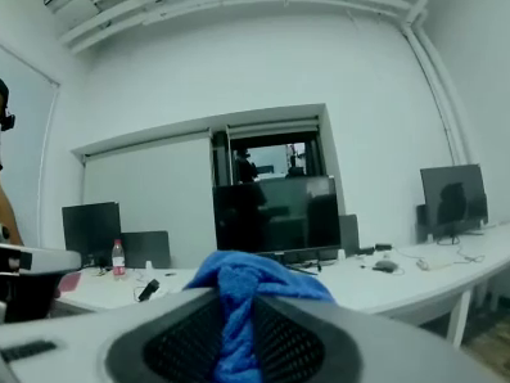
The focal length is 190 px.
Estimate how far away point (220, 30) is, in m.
1.416
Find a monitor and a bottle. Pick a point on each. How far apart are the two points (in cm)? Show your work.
Monitor: at (283, 215), depth: about 92.1 cm
Bottle: at (117, 257), depth: about 91.7 cm
Difference across the image: about 90.3 cm
Depth difference = 92.1 - 91.7 = 0.4 cm
Straight-line distance = sqrt(difference across the image^2 + depth difference^2) = sqrt(90.3^2 + 0.4^2) = 90.3 cm
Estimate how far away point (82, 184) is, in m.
1.538
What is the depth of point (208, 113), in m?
1.296
